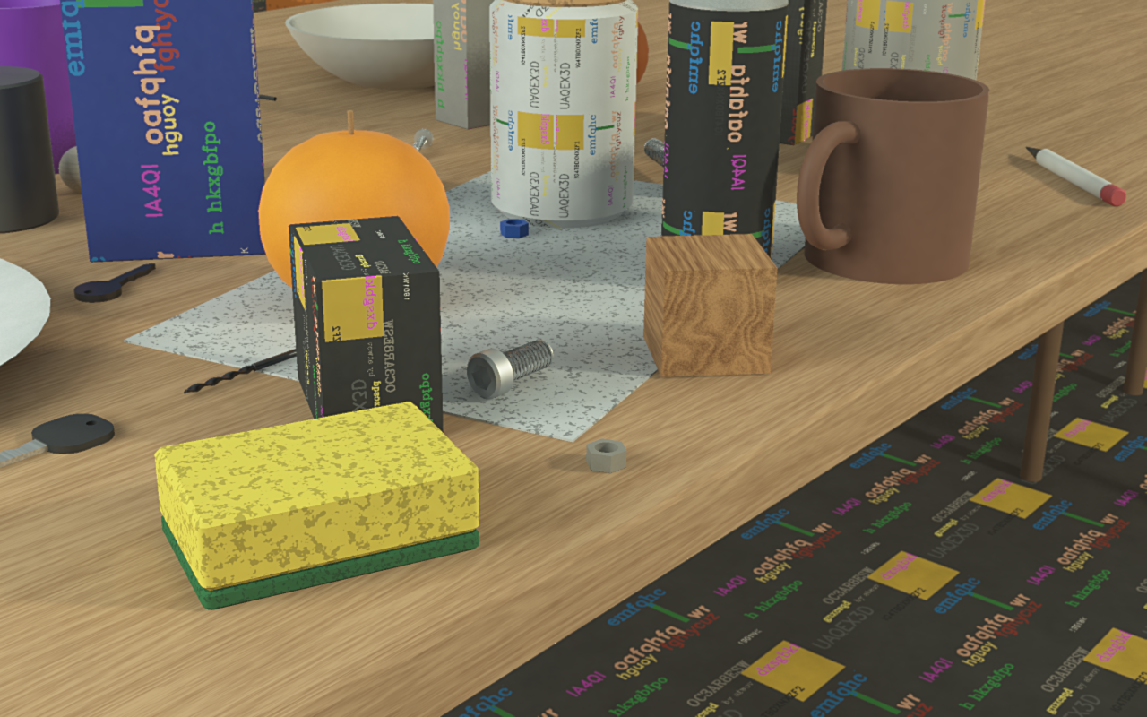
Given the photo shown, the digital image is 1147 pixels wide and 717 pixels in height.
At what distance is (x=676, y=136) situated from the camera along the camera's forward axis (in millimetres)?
684

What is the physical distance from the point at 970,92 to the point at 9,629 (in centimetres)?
51.0

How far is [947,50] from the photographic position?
0.855m

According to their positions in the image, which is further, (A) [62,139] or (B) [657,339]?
(A) [62,139]

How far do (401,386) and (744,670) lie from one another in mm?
1119

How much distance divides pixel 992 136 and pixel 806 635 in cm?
79.2

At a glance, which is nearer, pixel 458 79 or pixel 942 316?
pixel 942 316

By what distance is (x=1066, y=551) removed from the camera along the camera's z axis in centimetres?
182.8

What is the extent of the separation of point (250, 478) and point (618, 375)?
193 millimetres

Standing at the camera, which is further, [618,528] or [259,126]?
[259,126]

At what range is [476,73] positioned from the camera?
0.988 m

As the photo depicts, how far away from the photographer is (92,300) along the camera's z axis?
68.0cm

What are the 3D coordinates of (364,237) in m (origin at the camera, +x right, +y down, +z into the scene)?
(-0.078, -0.045, 0.560)

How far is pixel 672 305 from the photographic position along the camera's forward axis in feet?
1.947

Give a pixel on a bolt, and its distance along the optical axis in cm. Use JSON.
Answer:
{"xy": [423, 139], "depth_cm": 94.0}

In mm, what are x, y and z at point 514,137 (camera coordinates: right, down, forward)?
(-30, -114, 776)

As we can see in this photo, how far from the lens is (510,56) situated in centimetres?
76.2

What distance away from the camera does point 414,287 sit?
52.6cm
